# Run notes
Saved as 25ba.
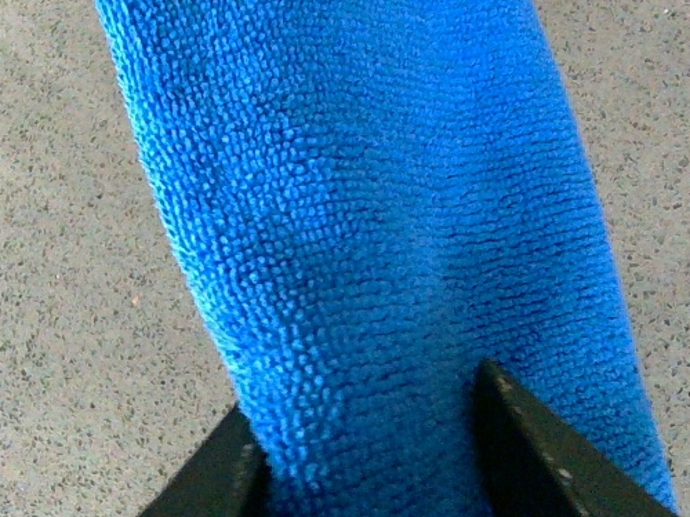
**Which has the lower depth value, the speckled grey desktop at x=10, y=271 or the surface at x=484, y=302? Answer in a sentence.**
Comparing the speckled grey desktop at x=10, y=271 and the surface at x=484, y=302, the smaller distance from the camera belongs to the surface at x=484, y=302.

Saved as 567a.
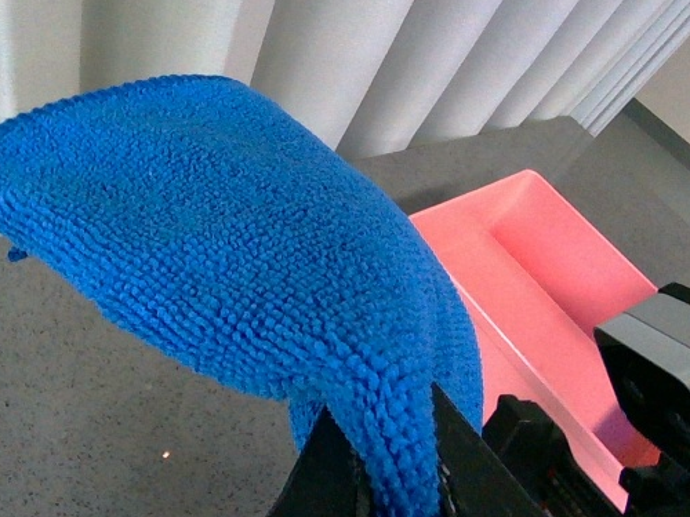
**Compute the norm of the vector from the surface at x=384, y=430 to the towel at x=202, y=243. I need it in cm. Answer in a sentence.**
The vector from the surface at x=384, y=430 to the towel at x=202, y=243 has a length of 5 centimeters.

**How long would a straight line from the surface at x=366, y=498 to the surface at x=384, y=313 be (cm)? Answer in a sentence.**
The distance from the surface at x=366, y=498 to the surface at x=384, y=313 is 3 centimeters.

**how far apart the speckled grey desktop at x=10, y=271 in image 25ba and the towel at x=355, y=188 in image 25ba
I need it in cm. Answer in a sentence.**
distance from the speckled grey desktop at x=10, y=271 in image 25ba to the towel at x=355, y=188 in image 25ba is roughly 25 centimeters

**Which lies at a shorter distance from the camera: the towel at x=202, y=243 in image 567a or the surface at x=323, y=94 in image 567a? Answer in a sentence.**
Of the towel at x=202, y=243 in image 567a and the surface at x=323, y=94 in image 567a, the shallower in depth is the towel at x=202, y=243 in image 567a.

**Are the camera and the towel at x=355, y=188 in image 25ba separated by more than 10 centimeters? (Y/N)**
N

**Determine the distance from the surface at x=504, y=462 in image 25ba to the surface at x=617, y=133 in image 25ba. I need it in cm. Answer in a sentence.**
The Euclidean distance from the surface at x=504, y=462 in image 25ba to the surface at x=617, y=133 in image 25ba measures 21 centimeters.

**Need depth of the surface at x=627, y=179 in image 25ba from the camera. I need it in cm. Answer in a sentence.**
From the look of it, the surface at x=627, y=179 in image 25ba is 24 centimeters from the camera.

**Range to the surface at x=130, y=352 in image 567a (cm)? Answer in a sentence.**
The surface at x=130, y=352 in image 567a lies at roughly 43 centimeters from the camera.

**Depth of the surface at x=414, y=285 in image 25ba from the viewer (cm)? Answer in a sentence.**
The picture puts the surface at x=414, y=285 in image 25ba at a depth of 9 centimeters.

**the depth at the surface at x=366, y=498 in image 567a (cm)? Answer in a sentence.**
Measured from the camera, the surface at x=366, y=498 in image 567a is 7 centimeters away.

